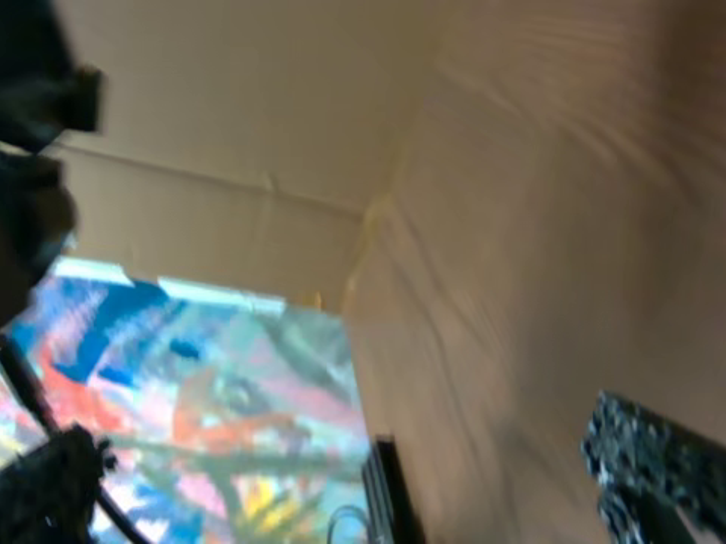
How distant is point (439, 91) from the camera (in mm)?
668

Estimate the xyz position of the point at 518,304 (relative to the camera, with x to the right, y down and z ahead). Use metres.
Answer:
(0.126, 0.027, 0.413)

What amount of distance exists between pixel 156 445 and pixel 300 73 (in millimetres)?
866

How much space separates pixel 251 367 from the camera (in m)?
1.00

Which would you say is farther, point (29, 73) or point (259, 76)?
point (259, 76)

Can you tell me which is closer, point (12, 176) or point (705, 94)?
point (12, 176)

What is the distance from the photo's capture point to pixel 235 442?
1106 mm

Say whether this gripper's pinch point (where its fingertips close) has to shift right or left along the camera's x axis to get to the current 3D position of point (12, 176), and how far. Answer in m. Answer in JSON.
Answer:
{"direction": "left", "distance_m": 0.173}

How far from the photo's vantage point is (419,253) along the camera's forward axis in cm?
62.5

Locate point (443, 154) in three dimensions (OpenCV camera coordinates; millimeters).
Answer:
(98, -143, 610)

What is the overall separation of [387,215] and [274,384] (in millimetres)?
476

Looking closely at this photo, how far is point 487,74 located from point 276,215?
413mm

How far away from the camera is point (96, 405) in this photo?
3.263 ft

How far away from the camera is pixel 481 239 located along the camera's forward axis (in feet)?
1.60

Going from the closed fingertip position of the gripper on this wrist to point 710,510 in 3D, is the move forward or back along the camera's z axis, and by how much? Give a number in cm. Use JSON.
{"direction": "back", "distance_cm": 2.8}

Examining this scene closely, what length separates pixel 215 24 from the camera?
66.0 cm

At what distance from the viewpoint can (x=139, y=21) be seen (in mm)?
644

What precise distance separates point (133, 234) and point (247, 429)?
525mm

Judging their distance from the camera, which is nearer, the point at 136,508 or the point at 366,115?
the point at 366,115

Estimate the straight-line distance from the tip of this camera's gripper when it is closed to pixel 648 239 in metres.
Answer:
0.28

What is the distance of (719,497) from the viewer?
0.07 metres

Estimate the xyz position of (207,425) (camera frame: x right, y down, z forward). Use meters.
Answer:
(-0.346, 0.342, 1.067)

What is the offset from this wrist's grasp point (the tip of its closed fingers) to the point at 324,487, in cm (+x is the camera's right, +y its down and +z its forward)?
(-9.0, 50.6, 113.2)

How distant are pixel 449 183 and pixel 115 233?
56.4cm

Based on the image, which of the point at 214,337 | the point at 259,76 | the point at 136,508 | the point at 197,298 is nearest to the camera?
the point at 259,76

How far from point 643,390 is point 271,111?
0.62 m

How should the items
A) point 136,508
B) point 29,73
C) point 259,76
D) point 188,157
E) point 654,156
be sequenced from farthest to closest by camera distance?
point 136,508 → point 188,157 → point 259,76 → point 654,156 → point 29,73
